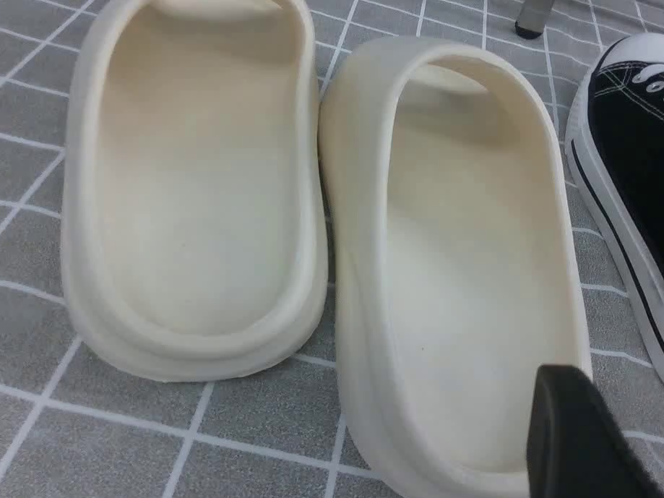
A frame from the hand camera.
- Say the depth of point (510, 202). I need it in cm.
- 28.7 centimeters.
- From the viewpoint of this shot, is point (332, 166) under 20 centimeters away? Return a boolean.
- False
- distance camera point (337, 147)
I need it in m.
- 0.275 meters.
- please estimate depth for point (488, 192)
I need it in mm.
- 294 millimeters.
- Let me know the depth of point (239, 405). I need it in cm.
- 22.7 centimeters.
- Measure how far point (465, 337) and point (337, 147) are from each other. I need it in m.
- 0.095 meters.
